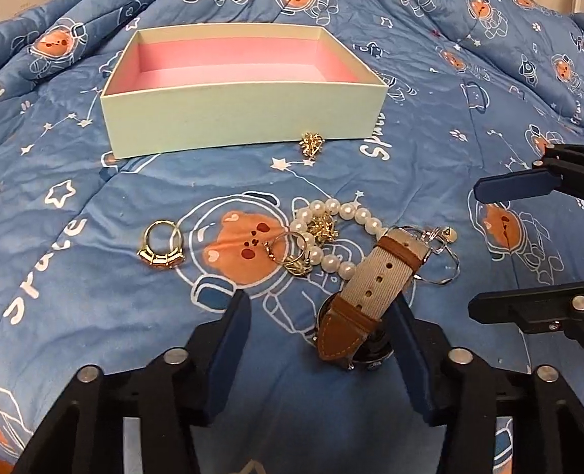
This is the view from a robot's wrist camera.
Along the optical axis, what's the offset from the spot at pixel x=356, y=307 to the spot at pixel x=164, y=136, in cm? Leave out the unit.
8.5
i need the depth for the spot at pixel x=573, y=191
Use cm. Leave out the unit.
12.3
Check whether the spot at pixel x=341, y=328 lies at a greater depth than the spot at pixel x=296, y=333. Return a boolean.
False
Quick one: depth of the spot at pixel x=475, y=281, in cm? Leave out the unit.
16.7
The spot at pixel x=206, y=449 closer than 20 centimetres to the lens? Return a boolean.
True
How far apart are the spot at pixel x=296, y=333 and the spot at pixel x=573, y=191 in real space, point to point, in cm? Leave out the unit.
17.2
